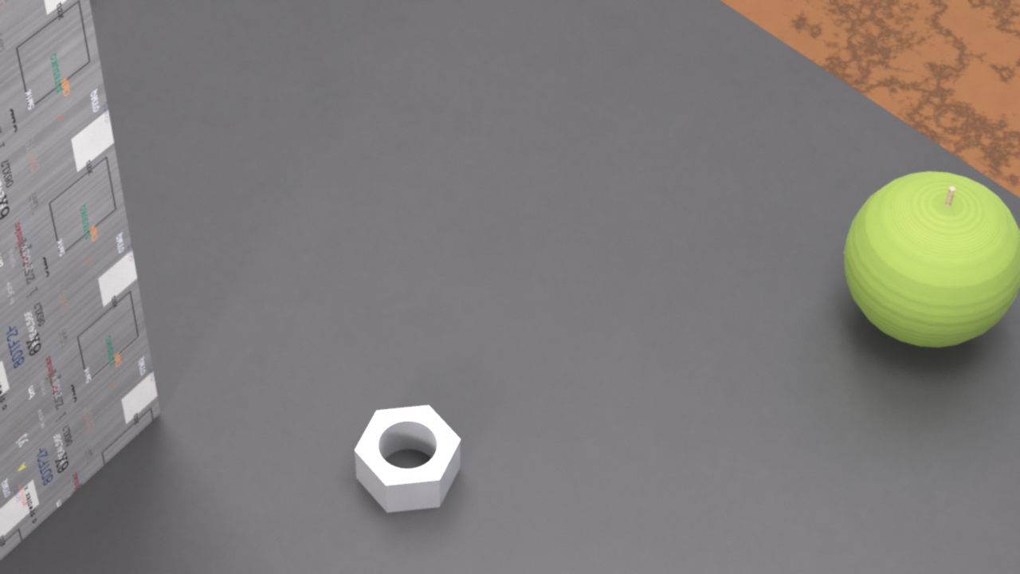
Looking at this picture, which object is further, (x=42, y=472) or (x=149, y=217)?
(x=149, y=217)

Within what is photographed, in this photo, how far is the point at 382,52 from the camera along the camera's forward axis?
1083 mm

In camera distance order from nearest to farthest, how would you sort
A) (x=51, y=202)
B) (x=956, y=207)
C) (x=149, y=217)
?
(x=51, y=202), (x=956, y=207), (x=149, y=217)

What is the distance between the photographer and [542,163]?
1036mm

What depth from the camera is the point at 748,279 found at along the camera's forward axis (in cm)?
99.2

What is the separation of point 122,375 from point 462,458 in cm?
14.8

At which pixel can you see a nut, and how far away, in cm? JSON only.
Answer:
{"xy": [403, 436], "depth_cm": 92.0}

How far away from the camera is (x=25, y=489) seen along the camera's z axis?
874 millimetres

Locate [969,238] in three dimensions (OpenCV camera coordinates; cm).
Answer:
(19.6, -2.1, 91.9)

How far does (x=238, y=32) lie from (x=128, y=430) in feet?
0.839

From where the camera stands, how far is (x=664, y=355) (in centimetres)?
96.3

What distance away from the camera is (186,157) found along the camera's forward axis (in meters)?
1.034

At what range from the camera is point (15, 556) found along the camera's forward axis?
2.914 feet

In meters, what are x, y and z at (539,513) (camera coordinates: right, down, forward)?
(0.012, 0.095, 0.907)

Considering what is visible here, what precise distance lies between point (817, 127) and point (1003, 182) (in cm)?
125.0

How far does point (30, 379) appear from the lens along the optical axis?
0.838 meters

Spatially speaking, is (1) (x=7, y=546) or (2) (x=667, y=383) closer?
(1) (x=7, y=546)

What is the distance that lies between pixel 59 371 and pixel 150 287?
5.29 inches
